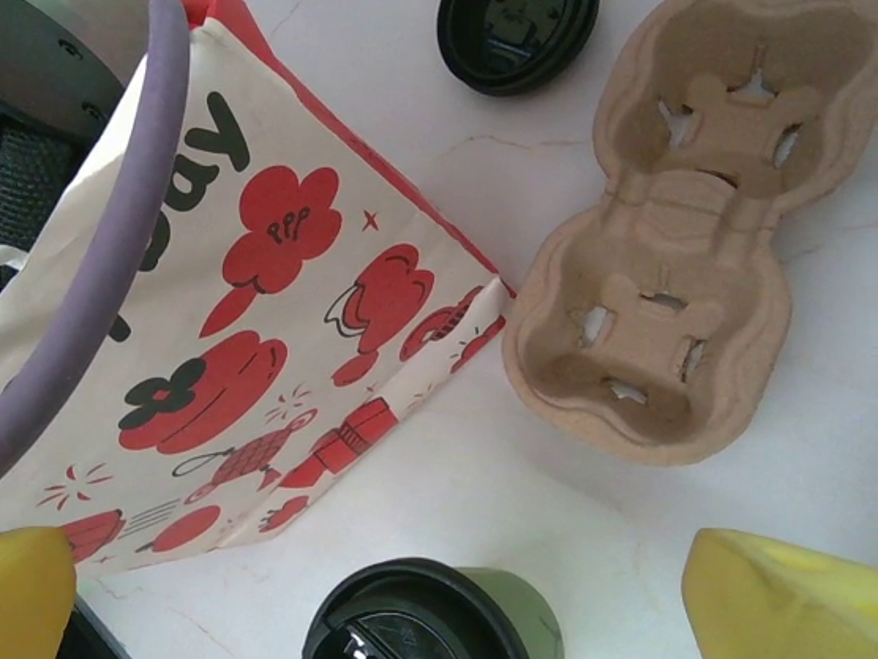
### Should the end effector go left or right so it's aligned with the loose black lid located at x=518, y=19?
right

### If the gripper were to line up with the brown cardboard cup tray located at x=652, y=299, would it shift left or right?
right

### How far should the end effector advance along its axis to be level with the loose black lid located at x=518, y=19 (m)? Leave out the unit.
0.334

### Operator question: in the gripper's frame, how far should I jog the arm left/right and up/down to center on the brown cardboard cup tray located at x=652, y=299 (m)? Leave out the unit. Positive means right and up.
[0.137, -0.048]

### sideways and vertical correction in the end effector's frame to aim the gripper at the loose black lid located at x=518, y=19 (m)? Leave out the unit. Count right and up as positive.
[0.082, 0.077]

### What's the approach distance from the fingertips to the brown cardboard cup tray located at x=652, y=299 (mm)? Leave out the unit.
214

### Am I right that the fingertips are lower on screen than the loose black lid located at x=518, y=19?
yes

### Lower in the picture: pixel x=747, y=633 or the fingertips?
pixel x=747, y=633

